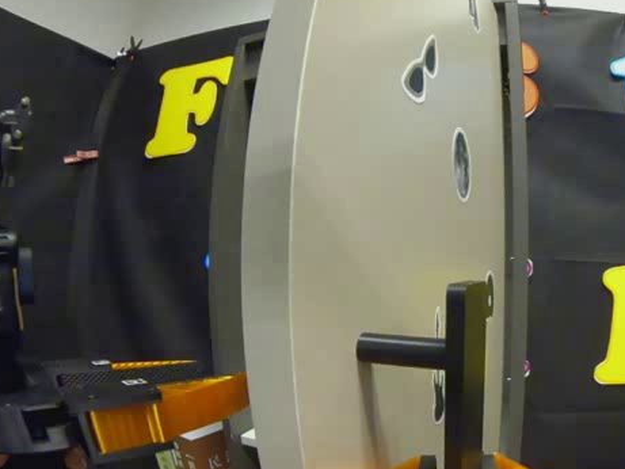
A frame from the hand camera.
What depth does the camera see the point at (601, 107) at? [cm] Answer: roughly 75.4 centimeters
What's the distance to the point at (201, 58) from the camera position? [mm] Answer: roughly 1139 millimeters
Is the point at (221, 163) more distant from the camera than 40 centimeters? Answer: yep
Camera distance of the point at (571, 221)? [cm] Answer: roughly 76.3 centimeters
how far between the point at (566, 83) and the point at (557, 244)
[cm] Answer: roughly 42.0 centimeters
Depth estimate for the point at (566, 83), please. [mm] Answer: roughly 791 millimeters
